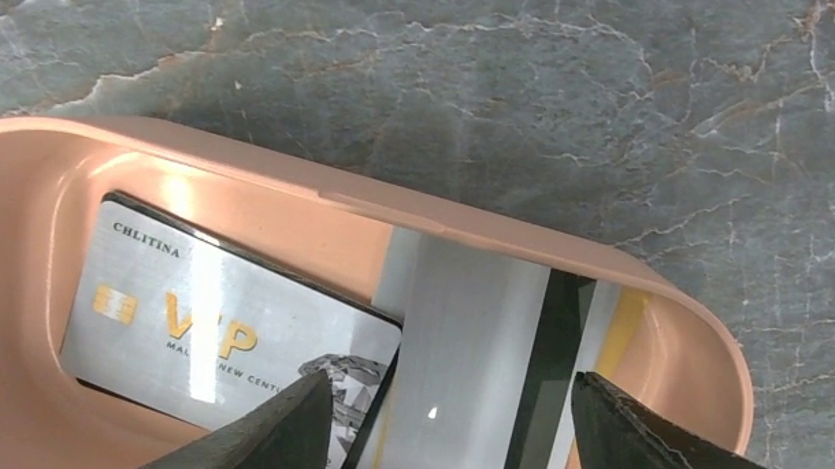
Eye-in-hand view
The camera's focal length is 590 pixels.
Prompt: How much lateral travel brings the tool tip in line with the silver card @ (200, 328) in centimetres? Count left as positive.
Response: 6.9

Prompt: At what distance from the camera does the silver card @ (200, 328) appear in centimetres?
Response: 16.2

